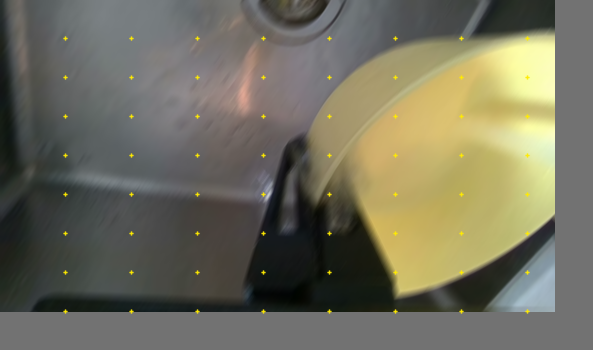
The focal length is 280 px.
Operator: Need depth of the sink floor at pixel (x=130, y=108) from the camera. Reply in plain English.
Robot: It's 293 millimetres away.
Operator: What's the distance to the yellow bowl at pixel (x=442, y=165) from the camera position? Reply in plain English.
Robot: I'd estimate 162 millimetres.
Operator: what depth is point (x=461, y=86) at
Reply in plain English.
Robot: That's 140 millimetres.
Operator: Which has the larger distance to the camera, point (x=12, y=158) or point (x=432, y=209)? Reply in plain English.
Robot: Point (x=12, y=158) is further away.
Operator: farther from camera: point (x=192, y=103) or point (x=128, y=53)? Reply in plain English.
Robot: That would be point (x=192, y=103).
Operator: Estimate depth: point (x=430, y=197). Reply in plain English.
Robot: I'd estimate 165 millimetres.
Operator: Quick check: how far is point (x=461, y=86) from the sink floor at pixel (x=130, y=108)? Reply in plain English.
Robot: They're about 291 millimetres apart.
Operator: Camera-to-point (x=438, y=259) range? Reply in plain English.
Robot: That's 145 millimetres.
